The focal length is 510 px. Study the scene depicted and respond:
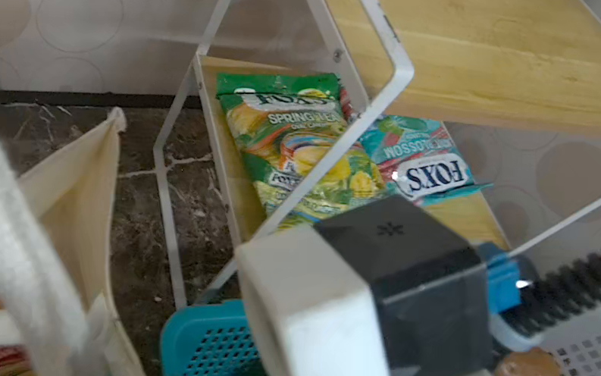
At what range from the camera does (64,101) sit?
580mm

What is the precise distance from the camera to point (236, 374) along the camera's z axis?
20.56 inches

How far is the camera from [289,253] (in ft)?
0.406

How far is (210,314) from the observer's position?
17.18 inches

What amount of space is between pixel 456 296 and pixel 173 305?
456mm

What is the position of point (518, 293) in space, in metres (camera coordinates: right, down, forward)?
(0.046, 0.021, 0.141)

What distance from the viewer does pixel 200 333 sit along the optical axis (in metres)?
0.444

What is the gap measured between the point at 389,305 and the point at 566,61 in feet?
1.244

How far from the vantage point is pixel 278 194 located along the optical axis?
0.433 meters

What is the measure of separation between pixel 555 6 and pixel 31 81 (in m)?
0.546

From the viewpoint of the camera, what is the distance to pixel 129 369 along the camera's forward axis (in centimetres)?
15.7

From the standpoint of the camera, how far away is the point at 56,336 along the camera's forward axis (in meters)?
0.085

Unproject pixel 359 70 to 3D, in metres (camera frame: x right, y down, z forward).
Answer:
(0.029, -0.062, 0.301)

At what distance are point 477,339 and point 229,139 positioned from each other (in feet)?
1.160

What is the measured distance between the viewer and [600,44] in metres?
0.482

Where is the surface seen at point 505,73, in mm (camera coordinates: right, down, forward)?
(126, -73, 382)
